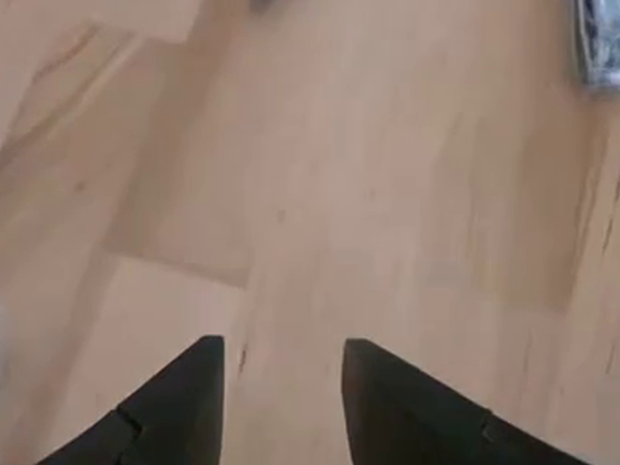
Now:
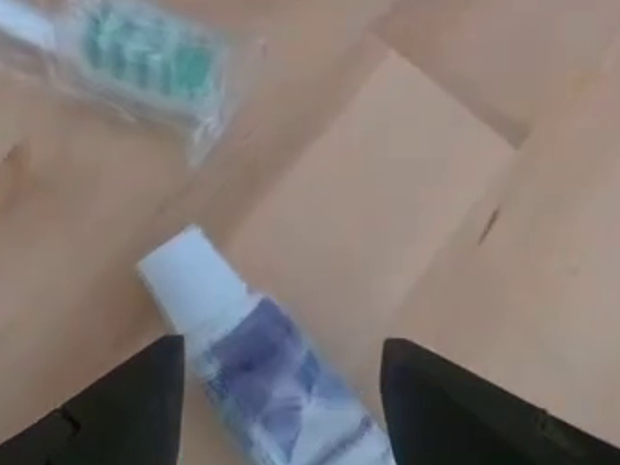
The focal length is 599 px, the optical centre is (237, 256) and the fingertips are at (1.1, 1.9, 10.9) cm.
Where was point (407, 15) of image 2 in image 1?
[124, 226]
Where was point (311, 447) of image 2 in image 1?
out of view
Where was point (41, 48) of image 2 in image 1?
out of view
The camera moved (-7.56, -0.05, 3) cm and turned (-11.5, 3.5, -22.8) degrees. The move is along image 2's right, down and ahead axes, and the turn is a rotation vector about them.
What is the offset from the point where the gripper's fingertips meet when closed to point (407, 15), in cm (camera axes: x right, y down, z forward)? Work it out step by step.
Match in image 1: (124, 226)
Lens distortion: small
Without the rotation = (124, 226) rotated by (11.5, -3.5, 22.8) degrees = (127, 53)
Disparity in x = 127 - 407 = -280 px
Pixels from centre = 127 - 237 = -110 px
Depth = (focal length * move right - pixels from centre * move ahead) / disparity = (599 * (-7.56) - (-110) * 3) / (-280) = (-4528.44 - (-330)) / (-280) = -4198.44 / (-280) = 15.0 cm
Right of the camera = (x - centre x) * depth / focal length = (407 - 237) * 15.0 / 599 = 4.3 cm
Down from the camera = (y - centre y) * depth / focal length = (15 - 256) * 15.0 / 599 = -6.0 cm
Offset = (right, down, depth) - fingertips = (4.3, -6.0, 15.0) - (1.1, 1.9, 10.9) = (3.2, -7.9, 4.1) cm
If I closed now, would that point be between the fingertips? no
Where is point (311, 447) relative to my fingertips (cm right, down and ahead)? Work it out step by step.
Match in image 1: out of view, so can't triangulate
Depth: about 12.1 cm
Right of the camera = (x - centre x) * depth / focal length = (311 - 237) * 12.1 / 599 = 1.5 cm
Down from the camera = (y - centre y) * depth / focal length = (447 - 256) * 12.1 / 599 = 3.9 cm
Offset = (right, down, depth) - fingertips = (1.5, 3.9, 12.1) - (1.1, 1.9, 10.9) = (0.4, 2.0, 1.2) cm
If I closed now, would that point be between the fingertips? no
